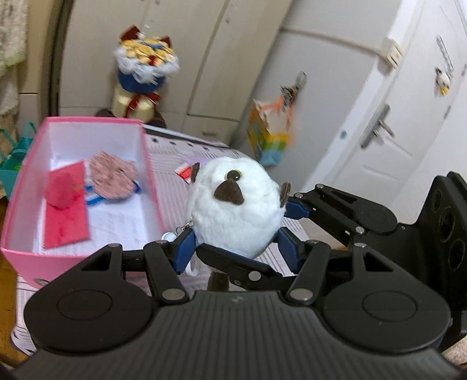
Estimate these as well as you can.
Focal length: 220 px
The striped desk at (166,152) and the pink box at (122,214) differ in depth, and the closer of them is the pink box.
The real width of the white plush toy at (236,207) is roughly 6.7 cm.
